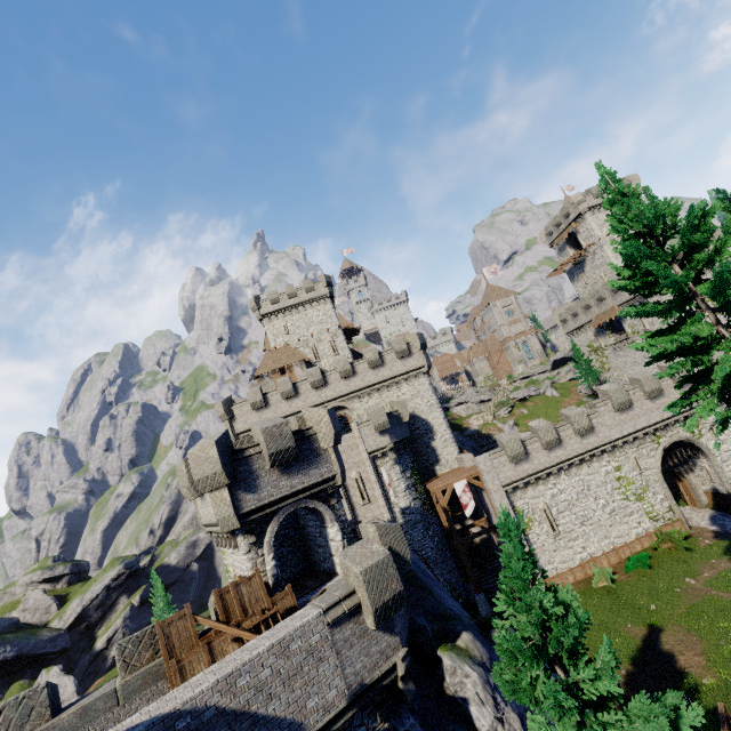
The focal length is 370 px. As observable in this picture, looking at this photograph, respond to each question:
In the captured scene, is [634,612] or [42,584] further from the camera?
[42,584]

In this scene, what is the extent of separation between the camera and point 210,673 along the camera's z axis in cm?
973

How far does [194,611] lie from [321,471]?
217 ft

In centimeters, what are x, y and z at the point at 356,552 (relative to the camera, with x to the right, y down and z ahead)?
(-29, 643, 1258)

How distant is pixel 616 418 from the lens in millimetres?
30078

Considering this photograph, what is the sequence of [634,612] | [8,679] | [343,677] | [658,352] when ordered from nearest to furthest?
1. [343,677]
2. [658,352]
3. [634,612]
4. [8,679]

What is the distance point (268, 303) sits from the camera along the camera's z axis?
166 ft

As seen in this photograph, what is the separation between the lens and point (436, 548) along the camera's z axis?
30547mm

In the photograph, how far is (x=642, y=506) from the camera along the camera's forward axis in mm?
29078

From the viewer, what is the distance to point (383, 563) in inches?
476

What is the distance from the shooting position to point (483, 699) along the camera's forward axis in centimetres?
1238

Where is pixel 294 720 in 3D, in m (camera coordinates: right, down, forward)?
(-1.93, 9.57, 9.87)

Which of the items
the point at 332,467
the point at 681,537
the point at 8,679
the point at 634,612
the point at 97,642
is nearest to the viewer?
the point at 332,467

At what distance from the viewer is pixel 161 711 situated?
875cm

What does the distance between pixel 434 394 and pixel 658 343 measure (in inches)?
976

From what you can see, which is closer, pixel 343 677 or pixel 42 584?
pixel 343 677

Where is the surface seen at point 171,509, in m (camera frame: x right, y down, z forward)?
(-41.78, 31.18, 78.88)

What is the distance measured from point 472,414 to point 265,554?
190ft

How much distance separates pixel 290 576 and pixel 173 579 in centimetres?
5999

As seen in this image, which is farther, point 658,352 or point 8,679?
point 8,679

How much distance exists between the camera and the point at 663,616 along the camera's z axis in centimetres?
2112

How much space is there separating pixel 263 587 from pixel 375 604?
5065 millimetres

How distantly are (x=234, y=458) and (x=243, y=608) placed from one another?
5.48 meters
